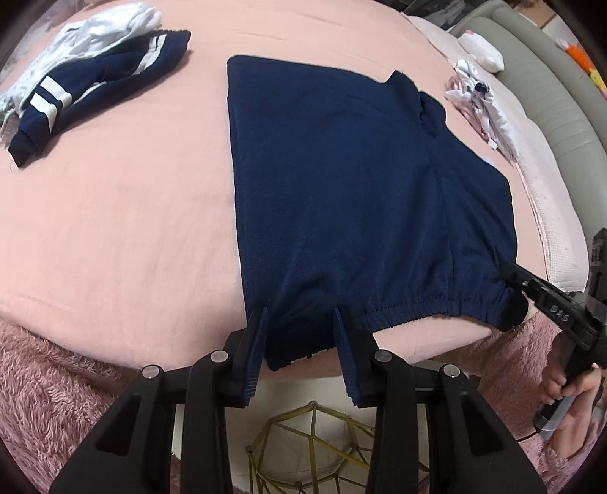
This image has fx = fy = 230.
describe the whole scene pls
A navy garment lies partly folded on a pink padded surface that looks like a bed, with black gripper jaws at its near edge. More clothes sit at the upper left and upper right, next to a grey-green padded edge. A hand at the right holds a second black gripper device, and a gold wire-frame object is on the floor below.
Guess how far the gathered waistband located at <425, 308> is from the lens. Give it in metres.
0.140m
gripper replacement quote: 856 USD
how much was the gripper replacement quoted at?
856 USD
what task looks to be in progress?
folding clothes
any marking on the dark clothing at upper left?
It has white stripes across it.
